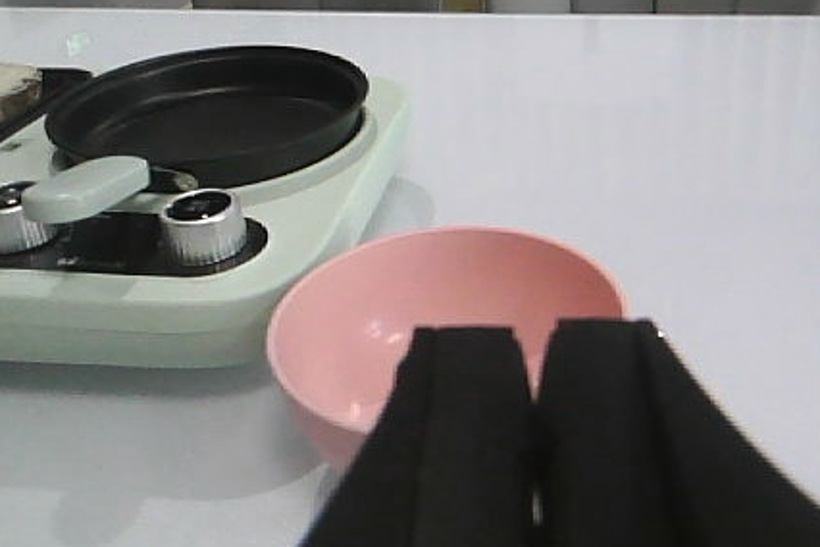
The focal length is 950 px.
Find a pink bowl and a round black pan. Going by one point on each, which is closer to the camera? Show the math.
Pink bowl: pixel (345, 322), depth ≈ 38.0 cm
Round black pan: pixel (241, 114), depth ≈ 54.8 cm
Compare the depths: 38.0 < 54.8
Answer: pink bowl
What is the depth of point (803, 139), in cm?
63.1
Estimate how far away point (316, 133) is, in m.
0.47
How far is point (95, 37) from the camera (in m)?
0.88
